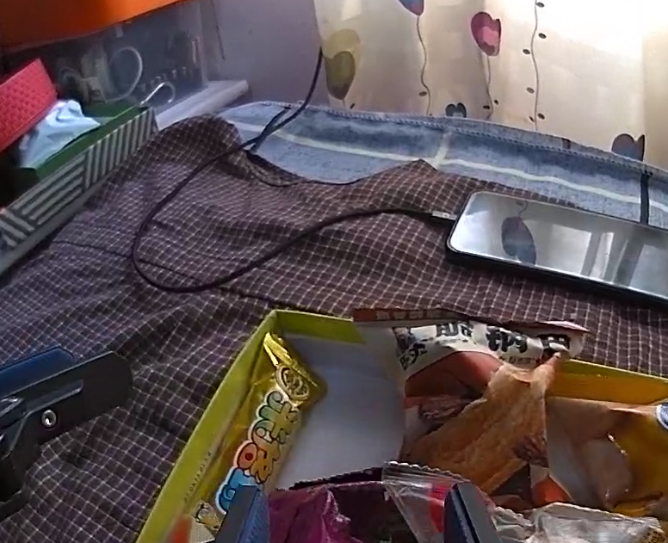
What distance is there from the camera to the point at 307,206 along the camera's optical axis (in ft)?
1.157

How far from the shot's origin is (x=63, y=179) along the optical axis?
17.77 inches

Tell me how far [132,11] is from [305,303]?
43.9 cm

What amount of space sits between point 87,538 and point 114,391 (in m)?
0.086

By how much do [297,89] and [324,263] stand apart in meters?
0.428

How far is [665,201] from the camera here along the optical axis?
0.349 meters

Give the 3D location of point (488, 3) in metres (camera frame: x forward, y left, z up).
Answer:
(0.483, -0.154, 0.283)

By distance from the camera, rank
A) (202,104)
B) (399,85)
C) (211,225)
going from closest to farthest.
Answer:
(211,225)
(399,85)
(202,104)

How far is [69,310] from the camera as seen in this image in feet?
1.007

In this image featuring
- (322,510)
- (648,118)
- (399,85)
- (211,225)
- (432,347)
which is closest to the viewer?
(322,510)

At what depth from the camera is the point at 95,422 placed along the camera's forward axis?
23.5cm

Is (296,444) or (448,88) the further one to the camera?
(448,88)

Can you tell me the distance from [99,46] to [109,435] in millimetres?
497

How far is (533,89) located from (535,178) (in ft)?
0.395

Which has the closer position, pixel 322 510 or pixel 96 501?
pixel 322 510

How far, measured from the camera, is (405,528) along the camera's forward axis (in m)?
0.147

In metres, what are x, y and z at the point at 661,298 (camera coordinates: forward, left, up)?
(0.257, -0.183, -0.008)

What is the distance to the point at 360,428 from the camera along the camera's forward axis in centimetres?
21.8

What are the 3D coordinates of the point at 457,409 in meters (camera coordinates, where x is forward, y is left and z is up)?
(0.156, -0.038, -0.042)

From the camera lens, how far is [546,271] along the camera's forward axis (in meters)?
0.285

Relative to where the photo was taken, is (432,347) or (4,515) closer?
(4,515)

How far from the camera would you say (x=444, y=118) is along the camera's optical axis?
435mm

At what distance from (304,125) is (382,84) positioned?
98mm
